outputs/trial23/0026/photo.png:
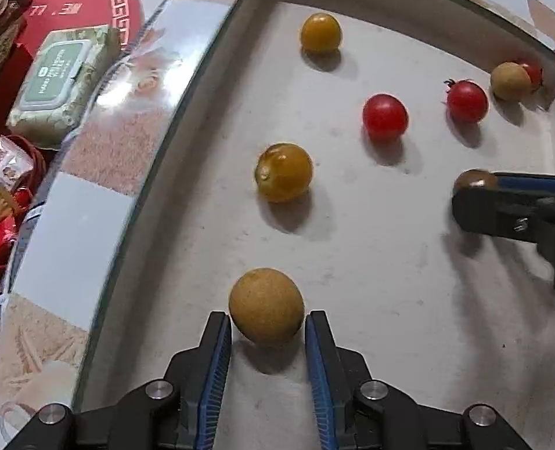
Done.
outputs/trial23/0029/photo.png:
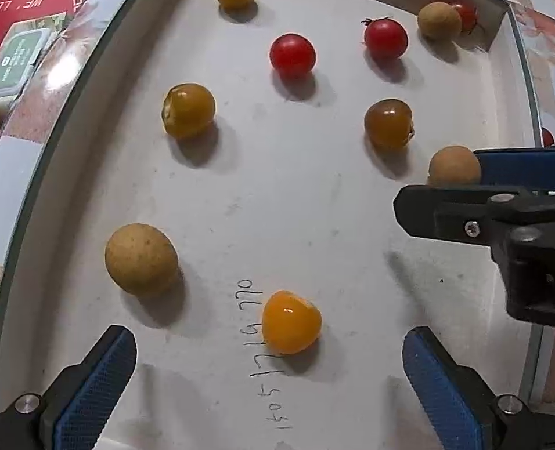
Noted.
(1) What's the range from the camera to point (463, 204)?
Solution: 0.100 m
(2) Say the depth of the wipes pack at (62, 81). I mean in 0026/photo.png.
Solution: 0.308 m
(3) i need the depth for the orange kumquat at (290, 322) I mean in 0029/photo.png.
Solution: 0.119 m
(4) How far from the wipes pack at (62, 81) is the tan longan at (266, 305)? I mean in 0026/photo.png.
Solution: 0.346 m
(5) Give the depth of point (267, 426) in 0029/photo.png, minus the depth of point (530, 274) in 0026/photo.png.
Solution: -0.028 m
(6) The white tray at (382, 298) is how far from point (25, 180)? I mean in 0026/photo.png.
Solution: 0.345 m
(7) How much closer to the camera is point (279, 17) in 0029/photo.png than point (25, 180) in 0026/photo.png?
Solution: 0.123 m
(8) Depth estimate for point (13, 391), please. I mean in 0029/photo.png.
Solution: 0.103 m
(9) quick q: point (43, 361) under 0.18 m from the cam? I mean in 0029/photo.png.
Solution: yes
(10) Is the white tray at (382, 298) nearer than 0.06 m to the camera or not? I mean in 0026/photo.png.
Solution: no
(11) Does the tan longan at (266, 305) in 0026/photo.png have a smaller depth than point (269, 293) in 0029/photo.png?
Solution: yes
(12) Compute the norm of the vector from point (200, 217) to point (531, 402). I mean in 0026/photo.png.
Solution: 0.194 m
